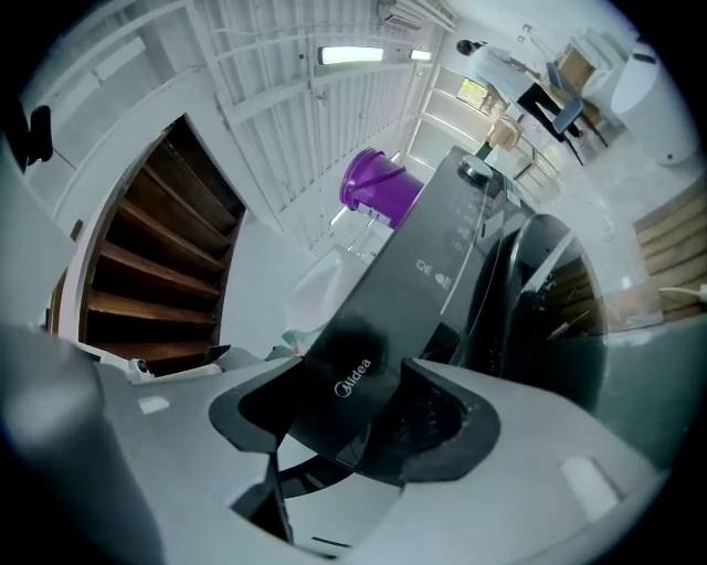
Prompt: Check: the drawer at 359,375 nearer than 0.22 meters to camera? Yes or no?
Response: yes

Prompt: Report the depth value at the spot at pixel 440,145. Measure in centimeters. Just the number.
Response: 394.9

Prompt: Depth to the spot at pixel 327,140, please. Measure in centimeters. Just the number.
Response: 222.9

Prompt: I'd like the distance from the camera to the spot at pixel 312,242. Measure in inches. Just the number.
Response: 162.6

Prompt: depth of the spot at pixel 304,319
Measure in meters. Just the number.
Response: 0.208

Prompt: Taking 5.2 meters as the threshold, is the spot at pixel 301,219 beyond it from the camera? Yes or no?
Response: no

